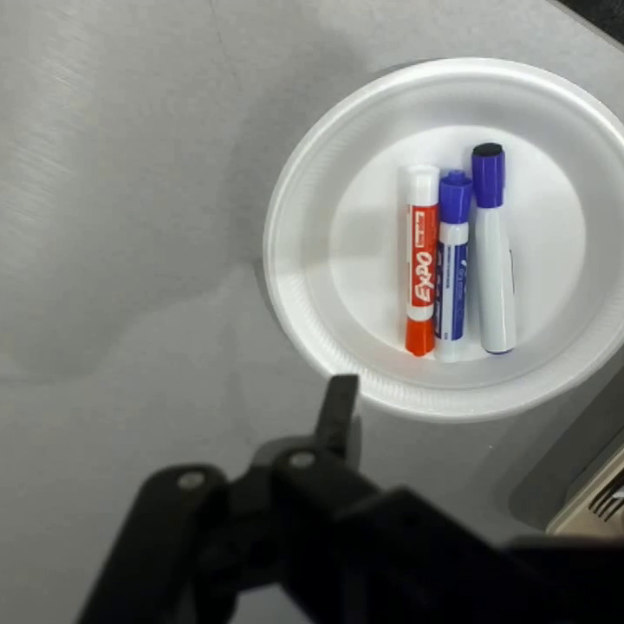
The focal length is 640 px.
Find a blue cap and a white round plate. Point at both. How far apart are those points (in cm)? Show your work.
Blue cap: at (490, 178), depth ≈ 34.4 cm
White round plate: at (439, 107), depth ≈ 33.6 cm
Offset in the image plane ≈ 4.6 cm
Depth offset = 34.4 - 33.6 = 0.8 cm
Straight-line distance = √(offset in the image plane² + depth offset²) = √(4.6² + 0.8²) = 4.7 cm
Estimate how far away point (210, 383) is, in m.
0.435
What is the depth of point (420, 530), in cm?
9.0
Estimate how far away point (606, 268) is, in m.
0.376
